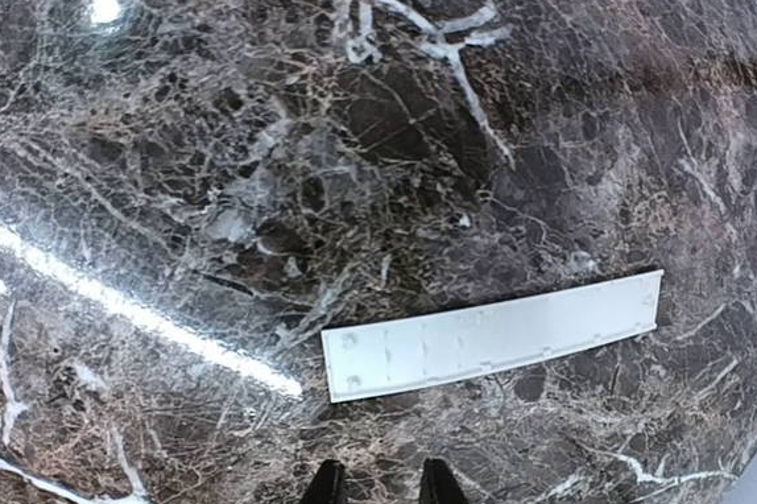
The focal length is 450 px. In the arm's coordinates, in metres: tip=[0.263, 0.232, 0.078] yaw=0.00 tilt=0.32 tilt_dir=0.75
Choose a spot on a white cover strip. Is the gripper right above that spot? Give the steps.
White cover strip: pixel (393, 356)
Going straight down, the gripper lands at: (342, 359)
Offset right in the image ≈ 0.018 m
Offset up in the image ≈ 0.000 m
Image right, in the arm's axes = (cos(yaw), sin(yaw)) = (cos(0.00), sin(0.00)) = (1.000, 0.000)
Image up, in the arm's axes = (-sin(yaw), cos(yaw)) = (0.000, 1.000)
Move = offset right * image right + offset up * image up = 0.018 * (1.000, 0.000) + 0.000 * (0.000, 1.000) = (0.018, 0.000) m
Goal = tip + move = (0.263, 0.232) + (0.018, 0.000) = (0.281, 0.232) m
Length of the move = sqrt(0.018^2 + 0.000^2) = 0.018 m
Lined up (within 0.02 m)? 0.018 < 0.02, so yes
